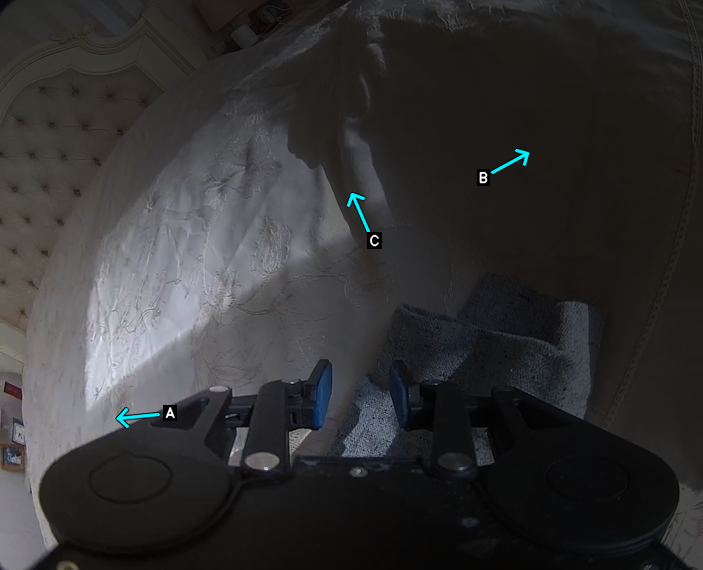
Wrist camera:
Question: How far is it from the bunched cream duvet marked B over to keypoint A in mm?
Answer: 545mm

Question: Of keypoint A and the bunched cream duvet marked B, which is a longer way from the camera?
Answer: keypoint A

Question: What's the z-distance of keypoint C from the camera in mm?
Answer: 276mm

